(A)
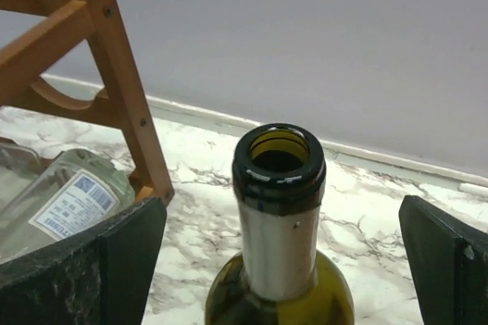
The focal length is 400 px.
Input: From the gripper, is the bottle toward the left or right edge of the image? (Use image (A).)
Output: left
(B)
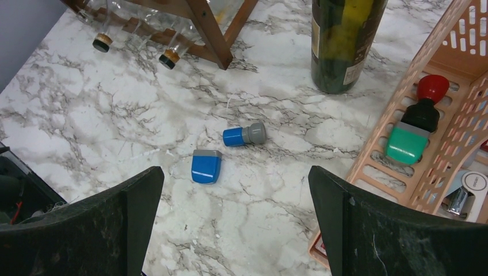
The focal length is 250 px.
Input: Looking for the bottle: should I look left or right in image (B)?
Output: right
